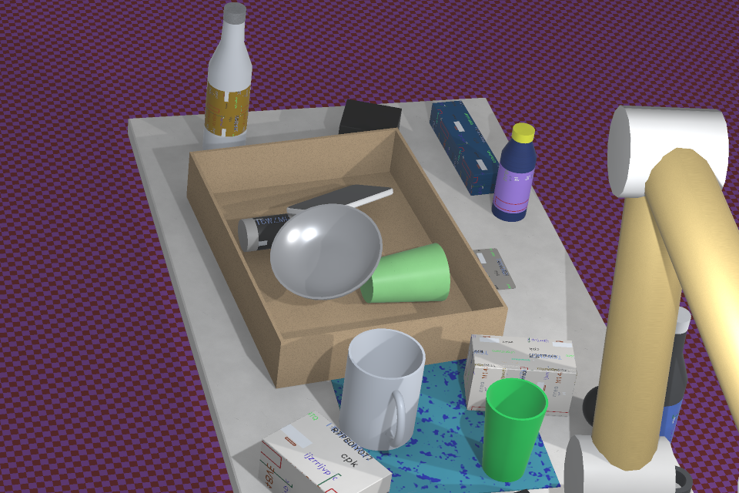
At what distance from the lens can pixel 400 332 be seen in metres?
2.515

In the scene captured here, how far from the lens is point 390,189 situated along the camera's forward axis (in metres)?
2.853

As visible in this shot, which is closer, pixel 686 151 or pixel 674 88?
pixel 686 151

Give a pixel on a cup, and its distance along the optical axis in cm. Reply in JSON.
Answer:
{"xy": [409, 276], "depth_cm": 268.6}

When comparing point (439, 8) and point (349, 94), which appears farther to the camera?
point (439, 8)

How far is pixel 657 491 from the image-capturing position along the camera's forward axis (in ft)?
7.555

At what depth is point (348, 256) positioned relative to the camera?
270.2 cm

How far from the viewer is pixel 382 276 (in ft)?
8.787

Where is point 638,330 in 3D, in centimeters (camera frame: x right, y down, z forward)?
(28.6, 8.9, 223.4)

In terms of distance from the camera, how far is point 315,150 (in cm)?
289.2

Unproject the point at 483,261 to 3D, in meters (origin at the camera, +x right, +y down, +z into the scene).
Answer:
(0.153, 0.020, 2.827)

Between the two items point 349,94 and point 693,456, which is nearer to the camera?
point 693,456

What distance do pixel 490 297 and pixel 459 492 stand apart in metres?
0.304

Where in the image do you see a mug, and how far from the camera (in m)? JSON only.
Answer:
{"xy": [381, 389], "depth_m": 2.455}

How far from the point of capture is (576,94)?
430.7 cm

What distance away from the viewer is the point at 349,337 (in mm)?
2571

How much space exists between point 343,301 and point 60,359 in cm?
91.8

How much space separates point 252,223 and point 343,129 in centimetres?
26.7

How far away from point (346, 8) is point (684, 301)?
3.596 feet
